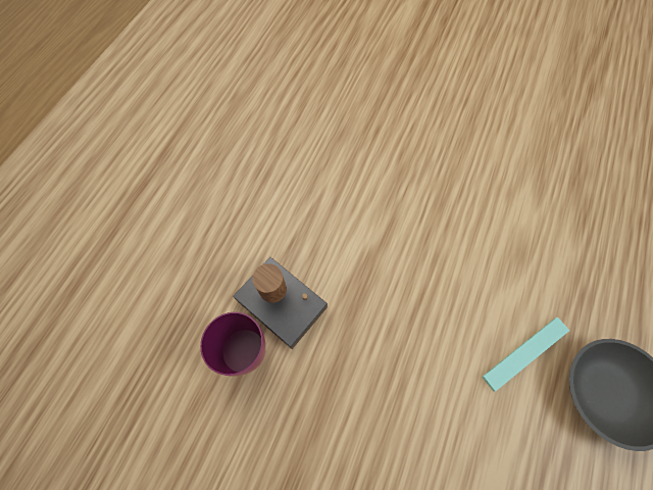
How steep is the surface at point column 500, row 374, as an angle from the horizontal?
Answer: 0°
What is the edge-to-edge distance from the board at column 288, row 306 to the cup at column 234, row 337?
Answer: 0.3 in
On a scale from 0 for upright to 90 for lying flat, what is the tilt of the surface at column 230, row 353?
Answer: 90°
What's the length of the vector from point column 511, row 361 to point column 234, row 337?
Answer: 9.4 in
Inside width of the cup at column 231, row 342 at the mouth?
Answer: 1.7 in
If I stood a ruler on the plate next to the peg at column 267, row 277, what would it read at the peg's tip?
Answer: 1.3 in
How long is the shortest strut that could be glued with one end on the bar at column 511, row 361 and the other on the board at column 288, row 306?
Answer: 5.6 in
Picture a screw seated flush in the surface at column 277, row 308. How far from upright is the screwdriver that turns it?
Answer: 0°
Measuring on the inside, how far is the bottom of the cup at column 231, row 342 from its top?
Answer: 1.8 in
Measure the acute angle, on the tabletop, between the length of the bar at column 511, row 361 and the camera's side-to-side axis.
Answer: 34°
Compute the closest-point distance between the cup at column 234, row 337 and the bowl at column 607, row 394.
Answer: 9.6 in
